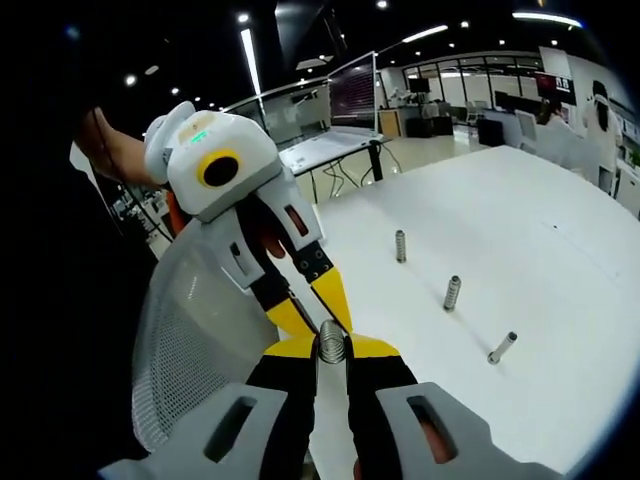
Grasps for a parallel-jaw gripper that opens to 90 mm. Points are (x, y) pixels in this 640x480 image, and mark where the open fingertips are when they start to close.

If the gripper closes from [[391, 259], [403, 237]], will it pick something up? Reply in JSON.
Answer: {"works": true}

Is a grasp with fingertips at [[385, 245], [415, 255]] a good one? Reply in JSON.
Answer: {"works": true}

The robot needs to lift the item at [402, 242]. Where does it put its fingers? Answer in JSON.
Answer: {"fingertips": [[391, 256], [409, 241]]}

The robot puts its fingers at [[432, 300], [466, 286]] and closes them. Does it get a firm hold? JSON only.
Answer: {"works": true}

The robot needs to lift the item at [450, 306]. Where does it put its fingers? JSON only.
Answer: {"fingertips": [[441, 282], [463, 309]]}

